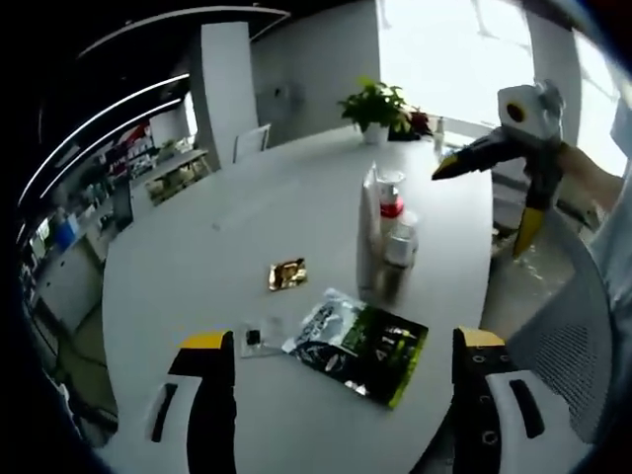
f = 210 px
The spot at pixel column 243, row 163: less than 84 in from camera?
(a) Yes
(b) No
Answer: (a)
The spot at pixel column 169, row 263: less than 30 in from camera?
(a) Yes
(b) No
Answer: (a)
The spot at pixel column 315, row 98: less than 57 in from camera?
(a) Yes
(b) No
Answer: (b)
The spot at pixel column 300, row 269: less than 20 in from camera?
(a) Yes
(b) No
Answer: (a)
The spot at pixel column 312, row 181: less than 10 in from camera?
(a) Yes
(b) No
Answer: (b)
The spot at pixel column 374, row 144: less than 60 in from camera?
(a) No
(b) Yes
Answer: (b)
